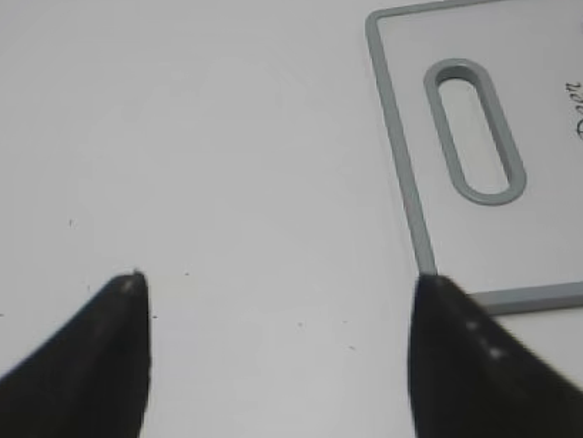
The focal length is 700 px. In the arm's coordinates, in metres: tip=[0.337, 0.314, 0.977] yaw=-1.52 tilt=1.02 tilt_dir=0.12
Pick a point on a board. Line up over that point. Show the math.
Board: at (546, 233)
Where the gripper would land: below the picture
Gap right in the picture ≈ 0.121 m
Gap up in the picture ≈ 0.143 m
Picture right, in the arm's axes = (cos(yaw), sin(yaw)) = (cos(-1.52), sin(-1.52)) = (0.051, -0.999)
Picture up, in the arm's axes = (-sin(yaw), cos(yaw)) = (0.999, 0.051)
Move = gap right × picture right + gap up × picture up = 0.121 × (0.051, -0.999) + 0.143 × (0.999, 0.051) = (0.149, -0.114) m
Goal = tip + move = (0.337, 0.314) + (0.149, -0.114) = (0.486, 0.200) m
Length of the move = √(0.149² + (-0.114)²) = 0.188 m
Already lined up (within 0.02 m)? 0.188 ≥ 0.02, so no
